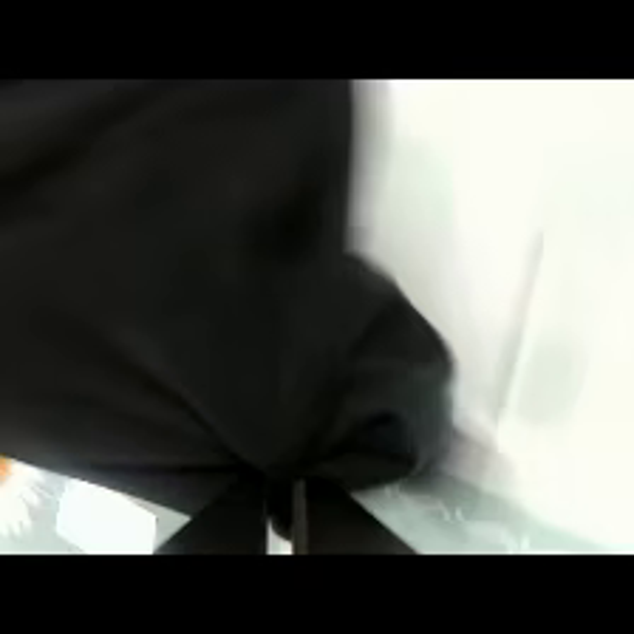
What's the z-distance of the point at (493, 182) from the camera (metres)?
0.304 metres.
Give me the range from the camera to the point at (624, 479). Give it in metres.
0.294 metres.
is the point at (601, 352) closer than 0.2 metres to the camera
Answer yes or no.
No.
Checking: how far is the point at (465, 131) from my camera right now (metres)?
0.307 metres.
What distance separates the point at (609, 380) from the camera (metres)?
0.291 metres.
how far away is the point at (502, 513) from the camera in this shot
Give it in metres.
0.329 metres.
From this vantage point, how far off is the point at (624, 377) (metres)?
0.288 metres.
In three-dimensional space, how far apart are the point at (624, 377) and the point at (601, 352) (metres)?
0.014 metres.
